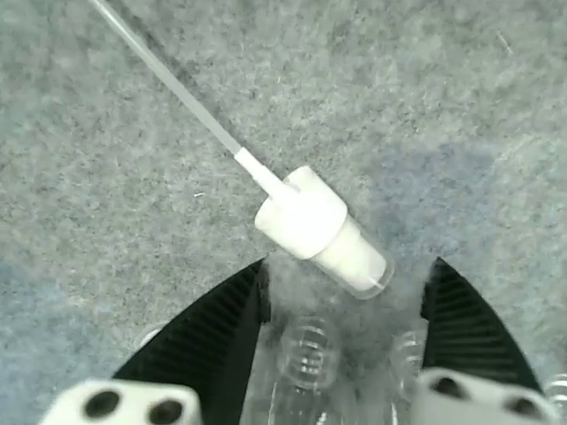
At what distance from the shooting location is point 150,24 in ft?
0.403

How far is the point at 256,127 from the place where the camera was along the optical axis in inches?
5.22

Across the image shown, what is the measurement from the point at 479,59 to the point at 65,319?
17.1cm

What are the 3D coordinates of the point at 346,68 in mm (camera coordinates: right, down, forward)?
(20, -45, 125)

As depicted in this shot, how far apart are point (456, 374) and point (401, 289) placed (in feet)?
0.243

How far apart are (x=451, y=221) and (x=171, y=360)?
0.339ft

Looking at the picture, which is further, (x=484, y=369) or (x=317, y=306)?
(x=317, y=306)

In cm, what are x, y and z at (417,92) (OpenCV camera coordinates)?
(4.2, -3.8, 12.7)

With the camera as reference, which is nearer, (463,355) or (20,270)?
(463,355)

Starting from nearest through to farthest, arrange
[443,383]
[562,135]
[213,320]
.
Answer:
[443,383]
[213,320]
[562,135]

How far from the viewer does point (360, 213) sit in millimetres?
142

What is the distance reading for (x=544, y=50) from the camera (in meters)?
0.121

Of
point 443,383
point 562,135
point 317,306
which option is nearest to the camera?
point 443,383

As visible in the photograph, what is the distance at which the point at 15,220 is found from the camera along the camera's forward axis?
148 millimetres

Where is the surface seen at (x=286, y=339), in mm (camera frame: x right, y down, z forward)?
(1, 50, 156)

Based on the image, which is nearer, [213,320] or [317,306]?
[213,320]

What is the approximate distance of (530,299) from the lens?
15.1 cm

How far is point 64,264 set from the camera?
0.473ft

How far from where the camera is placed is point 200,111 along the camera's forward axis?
5.17 inches

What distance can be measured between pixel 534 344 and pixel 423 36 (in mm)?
124

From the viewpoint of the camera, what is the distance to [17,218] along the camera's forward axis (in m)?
0.147

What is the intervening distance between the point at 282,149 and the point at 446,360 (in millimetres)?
80

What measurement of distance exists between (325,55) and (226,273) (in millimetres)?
85
